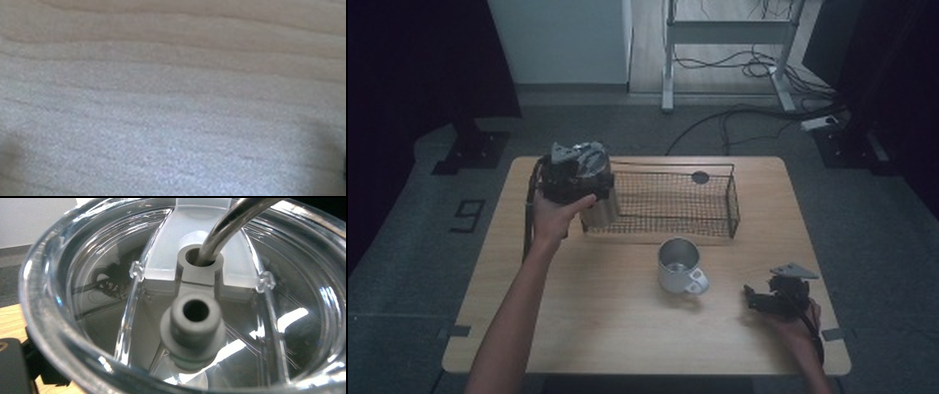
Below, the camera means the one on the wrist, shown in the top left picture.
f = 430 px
### depth from camera for point (x=151, y=75)
I need it in centimetres. A rough figure will do. Answer in a sentence.
Seen from the camera, point (x=151, y=75) lies at a depth of 12 cm.

### what depth is point (x=186, y=149) at
I need it in centimetres. A rough figure will do. Answer in a sentence.
Along the camera's viewing axis, point (x=186, y=149) is 11 cm out.

### If you stretched a string from point (x=112, y=32) straight to point (x=257, y=110), how long would it be? I need it in centimetres. A rough figure will do. Answer in a sentence.
The actual distance between point (x=112, y=32) and point (x=257, y=110) is close to 5 cm.

### Depth estimate for point (x=257, y=110), please. I need it in centimetres. A rough figure will do. Answer in a sentence.
As far as I can tell, point (x=257, y=110) is 11 cm from the camera.

### camera to point (x=204, y=108) distance pls
I need it in centimetres. A rough figure will do. Answer in a sentence.
In camera coordinates, point (x=204, y=108) has a depth of 11 cm.

